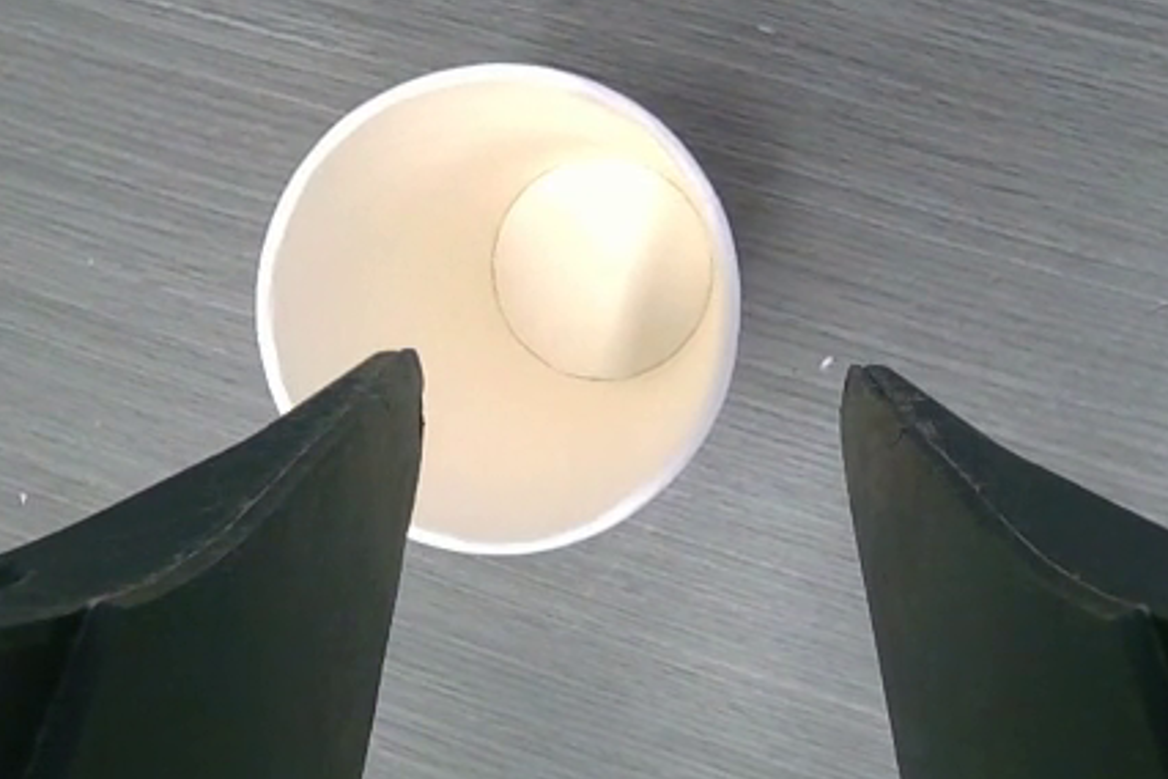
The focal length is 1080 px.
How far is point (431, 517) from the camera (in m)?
0.195
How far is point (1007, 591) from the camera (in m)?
0.082
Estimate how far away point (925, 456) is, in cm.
10.6
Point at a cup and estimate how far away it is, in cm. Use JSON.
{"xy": [505, 223], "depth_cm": 29.3}
